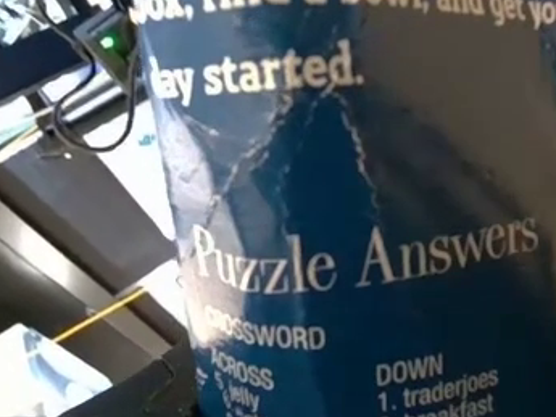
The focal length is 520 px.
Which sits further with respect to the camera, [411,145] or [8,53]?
[8,53]

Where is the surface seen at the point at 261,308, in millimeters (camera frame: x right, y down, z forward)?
(-2, 10, 55)

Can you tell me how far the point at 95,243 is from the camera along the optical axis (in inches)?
141.74

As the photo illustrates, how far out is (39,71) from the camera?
82.9 cm

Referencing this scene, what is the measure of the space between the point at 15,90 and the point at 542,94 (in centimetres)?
88.8

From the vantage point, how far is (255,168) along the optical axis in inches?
2.02

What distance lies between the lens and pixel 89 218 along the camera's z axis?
138.26 inches

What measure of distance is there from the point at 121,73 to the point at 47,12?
0.395 m

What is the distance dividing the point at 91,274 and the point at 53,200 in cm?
59.5

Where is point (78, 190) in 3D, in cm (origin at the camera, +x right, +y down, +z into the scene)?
(-125.2, -10.9, 341.4)

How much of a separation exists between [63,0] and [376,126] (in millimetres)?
922

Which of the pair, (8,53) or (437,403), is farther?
(8,53)

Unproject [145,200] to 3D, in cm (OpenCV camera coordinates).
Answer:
(-86.7, -5.0, 355.3)

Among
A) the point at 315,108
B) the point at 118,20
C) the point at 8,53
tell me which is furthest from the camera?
the point at 8,53

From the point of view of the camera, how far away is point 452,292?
5.4cm

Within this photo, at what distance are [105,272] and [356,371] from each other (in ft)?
12.682

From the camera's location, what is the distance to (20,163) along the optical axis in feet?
10.644

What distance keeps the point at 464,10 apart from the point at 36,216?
12.097ft

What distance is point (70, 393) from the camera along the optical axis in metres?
3.537

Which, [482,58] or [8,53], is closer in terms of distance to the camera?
[482,58]

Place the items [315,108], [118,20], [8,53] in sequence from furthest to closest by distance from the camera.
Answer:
1. [8,53]
2. [118,20]
3. [315,108]

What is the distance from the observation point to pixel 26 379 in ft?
11.005

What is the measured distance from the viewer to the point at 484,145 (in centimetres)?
5.4
